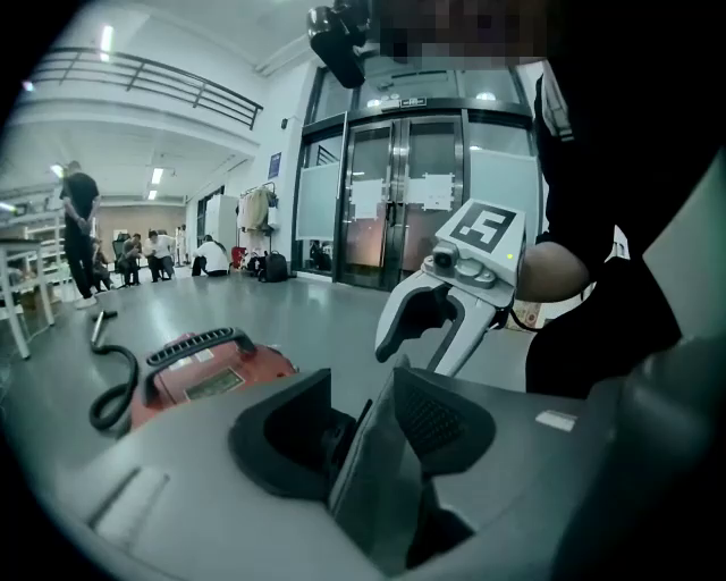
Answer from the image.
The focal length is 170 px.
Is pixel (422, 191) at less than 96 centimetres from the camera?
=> nope
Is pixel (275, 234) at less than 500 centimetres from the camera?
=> yep
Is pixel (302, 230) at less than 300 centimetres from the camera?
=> yep
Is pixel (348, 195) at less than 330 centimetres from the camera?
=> yep
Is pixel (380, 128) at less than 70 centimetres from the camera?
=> nope
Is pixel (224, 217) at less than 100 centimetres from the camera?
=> nope
